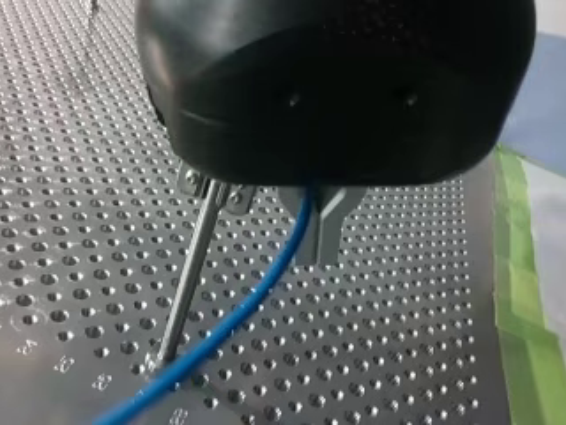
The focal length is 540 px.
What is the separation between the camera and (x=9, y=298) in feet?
0.90

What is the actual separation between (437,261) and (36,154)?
0.32 m

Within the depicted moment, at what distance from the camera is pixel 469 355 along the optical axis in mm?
358

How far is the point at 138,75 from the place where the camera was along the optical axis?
57.5cm

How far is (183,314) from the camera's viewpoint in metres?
0.25

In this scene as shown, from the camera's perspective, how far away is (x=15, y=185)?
1.161 feet

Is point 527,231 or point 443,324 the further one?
point 527,231

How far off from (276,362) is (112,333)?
0.09m

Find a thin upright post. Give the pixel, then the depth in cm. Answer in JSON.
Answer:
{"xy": [186, 273], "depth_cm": 23.8}

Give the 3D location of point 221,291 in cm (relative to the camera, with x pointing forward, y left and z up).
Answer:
(33.2, 3.8, -4.9)

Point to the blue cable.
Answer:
(248, 300)

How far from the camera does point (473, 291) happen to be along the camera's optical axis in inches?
16.82

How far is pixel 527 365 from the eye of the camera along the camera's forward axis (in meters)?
0.37

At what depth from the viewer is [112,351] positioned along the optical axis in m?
0.27

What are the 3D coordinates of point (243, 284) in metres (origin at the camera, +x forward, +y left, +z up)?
(0.344, 0.026, -0.046)

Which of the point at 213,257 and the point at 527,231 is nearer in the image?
the point at 213,257

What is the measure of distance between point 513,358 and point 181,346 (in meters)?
0.23

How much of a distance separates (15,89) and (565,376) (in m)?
0.49

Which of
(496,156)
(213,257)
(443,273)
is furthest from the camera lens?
(496,156)
